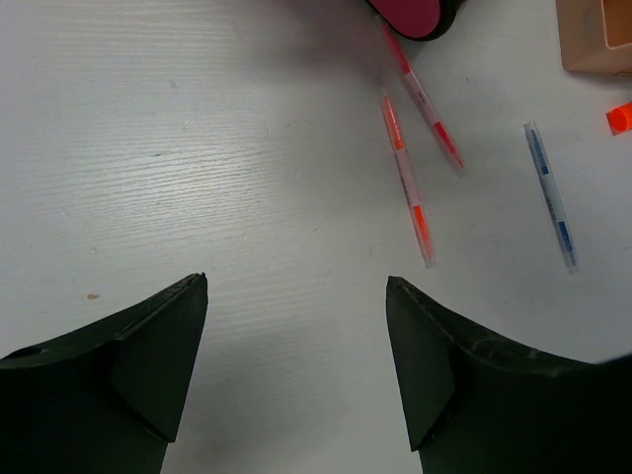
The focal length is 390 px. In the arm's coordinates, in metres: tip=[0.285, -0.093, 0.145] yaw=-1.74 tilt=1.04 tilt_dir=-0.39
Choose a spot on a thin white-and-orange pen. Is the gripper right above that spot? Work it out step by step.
Thin white-and-orange pen: pixel (422, 231)
Where the gripper would land: (236, 283)
Gap right in the picture ≈ 0.153 m
Gap up in the picture ≈ 0.045 m
Picture right, in the arm's axes = (cos(yaw), sin(yaw)) = (cos(-1.74), sin(-1.74)) = (-0.168, -0.986)
Picture up, in the arm's axes = (-sin(yaw), cos(yaw)) = (0.986, -0.168)
Move = gap right × picture right + gap up × picture up = 0.153 × (-0.168, -0.986) + 0.045 × (0.986, -0.168) = (0.019, -0.158) m
Goal = tip + move = (0.285, -0.093) + (0.019, -0.158) = (0.304, -0.251) m
Length of the move = √(0.019² + (-0.158)²) = 0.159 m
Lined up (within 0.02 m)? 0.159 ≥ 0.02, so no
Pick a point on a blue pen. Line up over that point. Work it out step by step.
Blue pen: pixel (540, 160)
Where the gripper would land: (236, 283)
Gap right in the picture ≈ 0.285 m
Gap up in the picture ≈ 0.120 m
Picture right, in the arm's axes = (cos(yaw), sin(yaw)) = (cos(-1.74), sin(-1.74)) = (-0.168, -0.986)
Picture up, in the arm's axes = (-sin(yaw), cos(yaw)) = (0.986, -0.168)
Move = gap right × picture right + gap up × picture up = 0.285 × (-0.168, -0.986) + 0.120 × (0.986, -0.168) = (0.070, -0.301) m
Goal = tip + move = (0.285, -0.093) + (0.070, -0.301) = (0.355, -0.394) m
Length of the move = √(0.070² + (-0.301)²) = 0.309 m
Already lined up (within 0.02 m)? 0.309 ≥ 0.02, so no
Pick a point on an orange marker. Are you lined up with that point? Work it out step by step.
Orange marker: pixel (619, 118)
Where the gripper would land: (236, 283)
Gap right in the picture ≈ 0.388 m
Gap up in the picture ≈ 0.174 m
Picture right, in the arm's axes = (cos(yaw), sin(yaw)) = (cos(-1.74), sin(-1.74)) = (-0.168, -0.986)
Picture up, in the arm's axes = (-sin(yaw), cos(yaw)) = (0.986, -0.168)
Move = gap right × picture right + gap up × picture up = 0.388 × (-0.168, -0.986) + 0.174 × (0.986, -0.168) = (0.106, -0.412) m
Goal = tip + move = (0.285, -0.093) + (0.106, -0.412) = (0.391, -0.505) m
Length of the move = √(0.106² + (-0.412)²) = 0.425 m
Lined up (within 0.02 m)? 0.425 ≥ 0.02, so no
